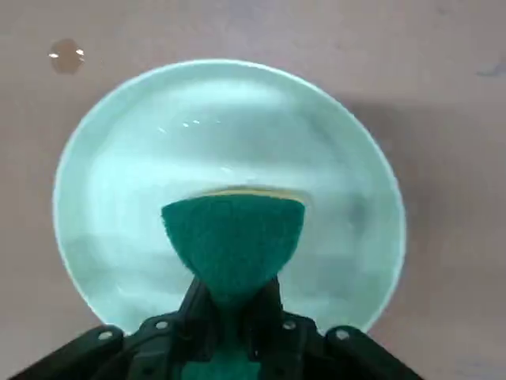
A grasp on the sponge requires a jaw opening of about 50 millimetres.
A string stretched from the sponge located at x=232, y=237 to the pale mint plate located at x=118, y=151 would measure 83 millimetres.
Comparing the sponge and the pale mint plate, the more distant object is the pale mint plate.
